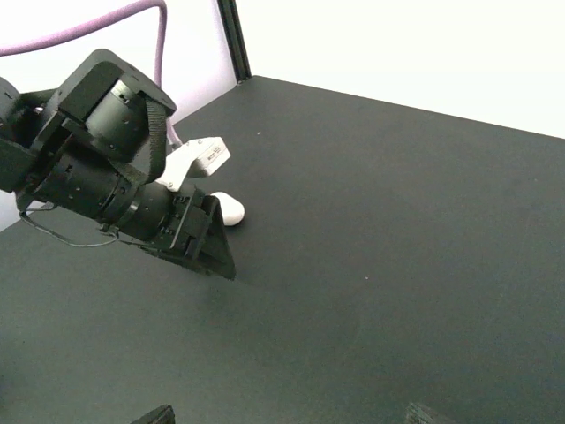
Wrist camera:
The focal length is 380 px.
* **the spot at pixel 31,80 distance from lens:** 60.0 cm
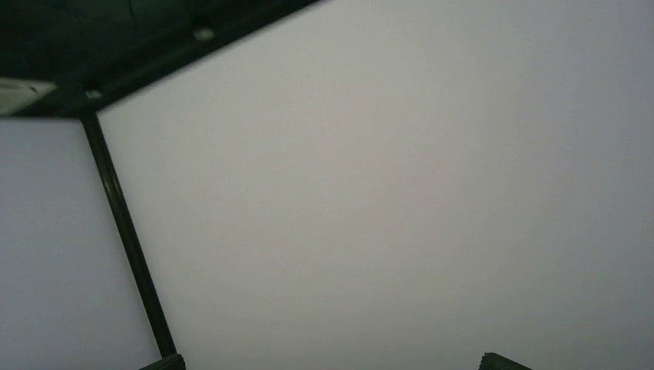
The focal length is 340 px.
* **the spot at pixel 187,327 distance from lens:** 89.5 cm
